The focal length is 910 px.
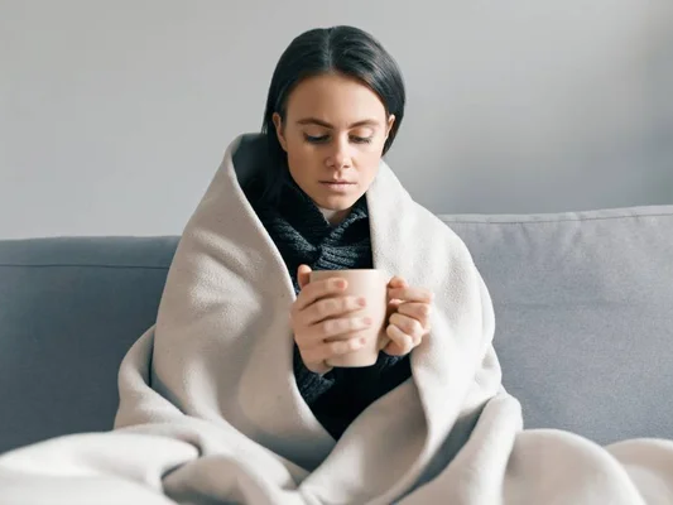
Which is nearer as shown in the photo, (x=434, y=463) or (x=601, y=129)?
(x=434, y=463)

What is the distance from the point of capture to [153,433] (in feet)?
3.51

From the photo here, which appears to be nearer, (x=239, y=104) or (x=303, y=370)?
(x=303, y=370)

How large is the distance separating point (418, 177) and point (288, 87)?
71cm

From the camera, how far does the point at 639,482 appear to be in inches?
37.4

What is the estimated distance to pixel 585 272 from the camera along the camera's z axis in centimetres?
148

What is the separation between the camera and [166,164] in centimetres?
183

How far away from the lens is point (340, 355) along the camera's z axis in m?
1.04

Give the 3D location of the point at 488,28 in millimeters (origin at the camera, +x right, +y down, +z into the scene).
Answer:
(314, -464, 1879)

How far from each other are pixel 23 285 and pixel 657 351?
3.37 ft

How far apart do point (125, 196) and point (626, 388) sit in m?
1.03

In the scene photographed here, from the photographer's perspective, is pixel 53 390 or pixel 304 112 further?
pixel 53 390

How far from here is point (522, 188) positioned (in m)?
1.91

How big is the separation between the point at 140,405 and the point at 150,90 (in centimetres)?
85

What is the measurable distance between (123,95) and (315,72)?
2.44 ft

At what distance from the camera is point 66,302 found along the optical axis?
148 centimetres

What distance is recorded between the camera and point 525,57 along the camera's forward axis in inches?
74.4

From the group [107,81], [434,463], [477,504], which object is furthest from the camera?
[107,81]

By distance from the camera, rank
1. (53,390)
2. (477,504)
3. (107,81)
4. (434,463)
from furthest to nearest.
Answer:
(107,81) → (53,390) → (434,463) → (477,504)

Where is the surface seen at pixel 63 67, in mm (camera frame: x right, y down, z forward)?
(-545, -370, 1822)

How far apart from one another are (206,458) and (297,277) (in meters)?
0.32

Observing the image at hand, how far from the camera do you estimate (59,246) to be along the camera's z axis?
1.54m

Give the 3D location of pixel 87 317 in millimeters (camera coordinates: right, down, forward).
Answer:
(-399, 104, 1461)
